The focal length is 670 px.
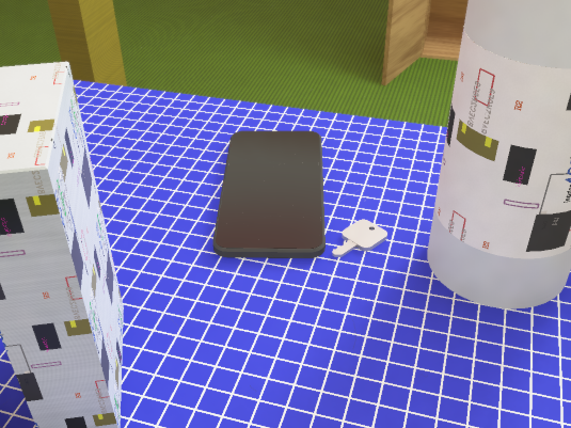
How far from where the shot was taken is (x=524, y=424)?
1.124ft

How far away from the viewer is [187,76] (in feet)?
7.226

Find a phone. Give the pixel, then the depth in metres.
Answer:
(272, 196), 0.489 metres

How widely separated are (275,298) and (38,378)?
158 mm

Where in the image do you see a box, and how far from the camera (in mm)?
(41, 246), 259 mm

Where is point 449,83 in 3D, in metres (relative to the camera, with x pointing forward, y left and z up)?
(2.135, -0.514, 0.408)

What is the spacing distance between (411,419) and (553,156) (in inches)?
5.98

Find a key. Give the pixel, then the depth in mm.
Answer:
(361,237), 459 mm

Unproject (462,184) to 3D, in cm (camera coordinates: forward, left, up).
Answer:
(38.0, -9.9, 1.7)

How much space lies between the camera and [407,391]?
14.15 inches

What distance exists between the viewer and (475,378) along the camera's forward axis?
1.201ft

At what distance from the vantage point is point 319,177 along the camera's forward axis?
50.8 cm

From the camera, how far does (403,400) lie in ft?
1.163

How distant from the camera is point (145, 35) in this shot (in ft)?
8.129

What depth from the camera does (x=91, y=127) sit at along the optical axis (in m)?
0.589
